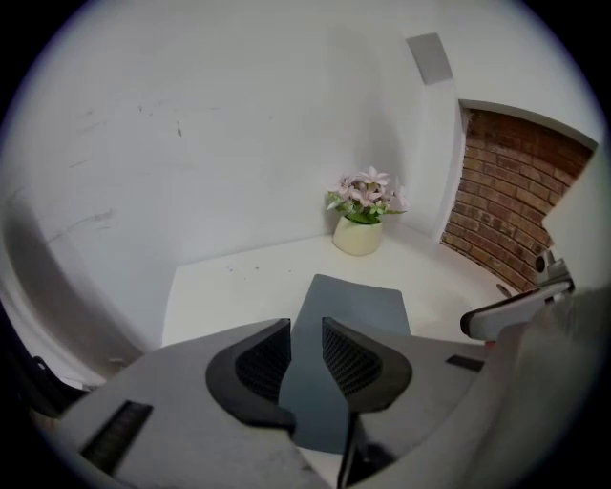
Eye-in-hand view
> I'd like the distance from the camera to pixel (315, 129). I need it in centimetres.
It's about 28.5 centimetres away.
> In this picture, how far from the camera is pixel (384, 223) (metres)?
Looks like 0.595 metres.
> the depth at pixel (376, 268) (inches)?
It's roughly 11.8 inches from the lens.
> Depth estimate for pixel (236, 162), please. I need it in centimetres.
Its depth is about 24.5 centimetres.
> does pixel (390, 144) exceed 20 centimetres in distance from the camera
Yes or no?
Yes
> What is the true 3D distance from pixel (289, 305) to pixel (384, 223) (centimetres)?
56.7 centimetres
